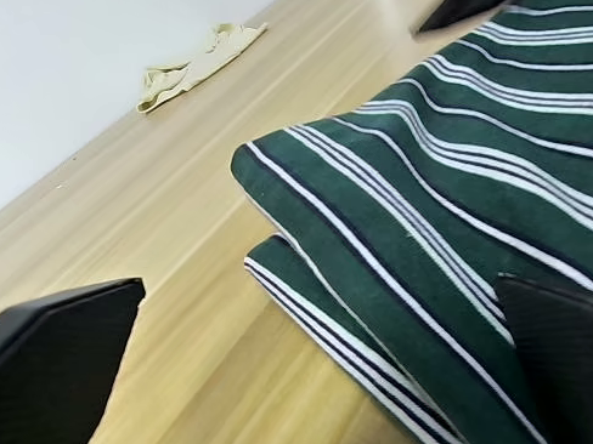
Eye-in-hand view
straight-line distance the folded layers at 486,292 to pixel 491,37 (m): 0.171
less depth (the small pale yellowish cloth at 201,62 vs the folded layers at 486,292): folded layers
pixel 491,37 depth estimate (m): 0.209
real distance the small pale yellowish cloth at 201,62 to pixel 237,256 (m): 0.463
pixel 60,11 observed depth (m): 0.546
pixel 321,152 depth estimate (m): 0.152
